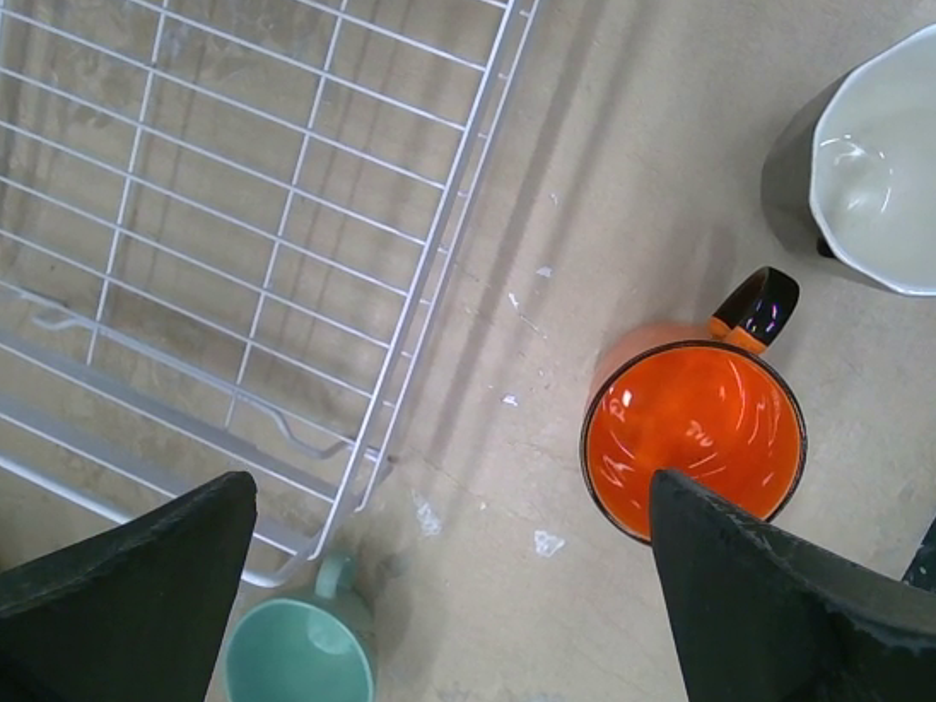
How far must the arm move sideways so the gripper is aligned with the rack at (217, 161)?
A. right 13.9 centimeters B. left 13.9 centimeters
B
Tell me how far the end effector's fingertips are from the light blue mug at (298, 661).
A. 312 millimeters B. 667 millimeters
A
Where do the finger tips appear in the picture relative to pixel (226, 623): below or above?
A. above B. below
A
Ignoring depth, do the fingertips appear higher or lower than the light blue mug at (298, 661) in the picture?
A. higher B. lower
A
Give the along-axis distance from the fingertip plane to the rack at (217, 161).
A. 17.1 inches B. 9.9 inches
B
